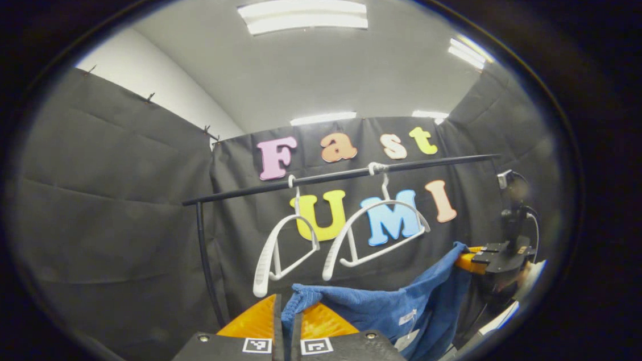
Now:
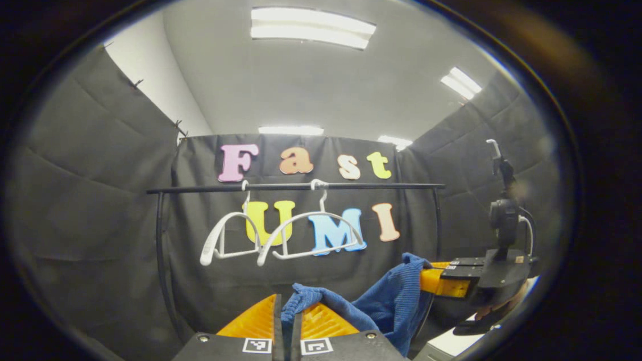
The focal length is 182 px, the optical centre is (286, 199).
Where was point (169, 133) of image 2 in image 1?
[199, 140]
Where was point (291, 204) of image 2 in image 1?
[341, 193]
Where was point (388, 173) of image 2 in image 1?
[434, 148]
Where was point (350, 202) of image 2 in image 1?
[403, 183]
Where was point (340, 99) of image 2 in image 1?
[363, 79]
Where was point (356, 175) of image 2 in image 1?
[403, 154]
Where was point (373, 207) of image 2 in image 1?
[427, 186]
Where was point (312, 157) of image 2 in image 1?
[353, 141]
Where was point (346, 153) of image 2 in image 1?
[387, 132]
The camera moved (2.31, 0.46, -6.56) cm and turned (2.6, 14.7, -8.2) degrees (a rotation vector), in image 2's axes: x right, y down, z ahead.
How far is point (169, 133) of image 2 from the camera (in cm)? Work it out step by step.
In image 1: (199, 140)
Lens distortion: too large to triangulate
Depth by eye: about 110.4 cm
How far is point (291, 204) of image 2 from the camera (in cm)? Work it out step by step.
In image 1: (341, 193)
Lens distortion: small
Corrected for the turn = (341, 193) rotated by (-2.6, -14.7, 8.2) degrees = (293, 206)
Parallax in x = 293 - 291 = 2 px, too small to triangulate
Depth by eye: about 110.4 cm
